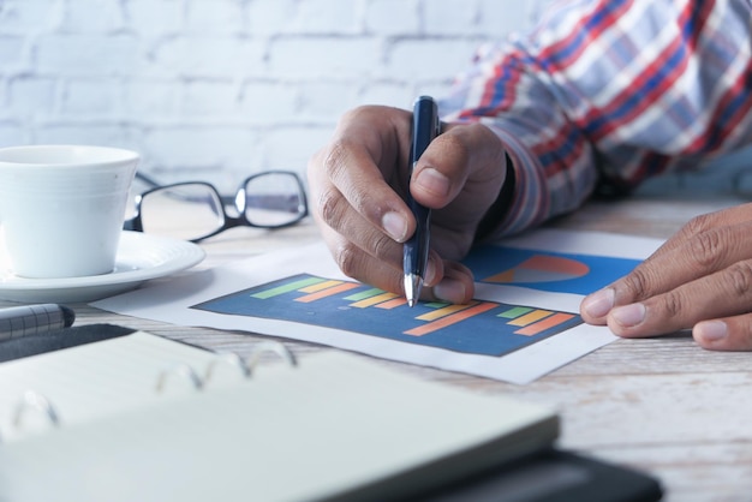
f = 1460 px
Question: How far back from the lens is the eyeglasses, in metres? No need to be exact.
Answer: 1.15 m

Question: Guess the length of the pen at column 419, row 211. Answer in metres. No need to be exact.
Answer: 0.12 m

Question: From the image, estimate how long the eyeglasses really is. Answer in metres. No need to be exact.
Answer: 0.15 m

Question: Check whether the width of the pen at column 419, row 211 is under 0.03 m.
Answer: Yes

